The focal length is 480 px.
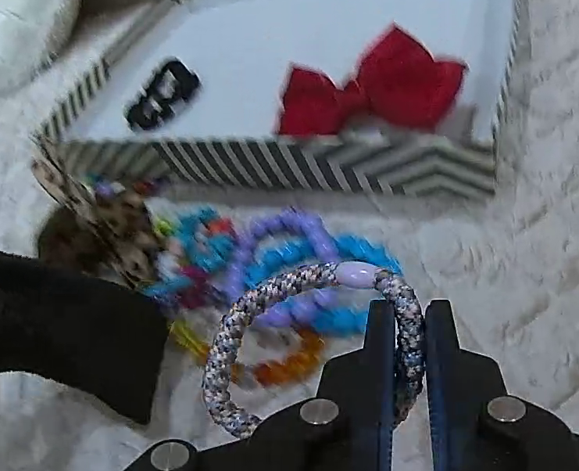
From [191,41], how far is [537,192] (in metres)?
0.331

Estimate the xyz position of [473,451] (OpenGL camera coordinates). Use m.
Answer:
(0.029, -0.037, -0.071)

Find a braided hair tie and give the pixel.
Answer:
(268,343)

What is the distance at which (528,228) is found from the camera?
19.1 centimetres

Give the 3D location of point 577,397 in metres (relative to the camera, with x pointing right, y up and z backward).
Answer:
(0.099, -0.061, -0.144)

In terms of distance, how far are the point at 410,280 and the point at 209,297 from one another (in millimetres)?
93

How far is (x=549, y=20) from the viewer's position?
262mm

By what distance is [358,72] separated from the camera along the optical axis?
0.256 metres

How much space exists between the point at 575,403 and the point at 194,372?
0.160 meters

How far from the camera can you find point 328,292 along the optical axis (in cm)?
19.4

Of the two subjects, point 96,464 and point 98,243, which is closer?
point 96,464

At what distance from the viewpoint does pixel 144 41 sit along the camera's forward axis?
16.37 inches

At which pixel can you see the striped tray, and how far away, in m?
(316, 163), 0.222 m

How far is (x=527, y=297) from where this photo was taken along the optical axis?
0.175 metres

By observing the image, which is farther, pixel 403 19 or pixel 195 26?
pixel 195 26

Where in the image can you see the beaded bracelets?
[284, 256]

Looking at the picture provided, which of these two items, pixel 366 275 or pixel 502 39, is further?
pixel 502 39

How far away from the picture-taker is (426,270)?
0.200 meters

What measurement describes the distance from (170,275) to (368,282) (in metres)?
0.118

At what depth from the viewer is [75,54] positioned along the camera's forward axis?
21.56 inches
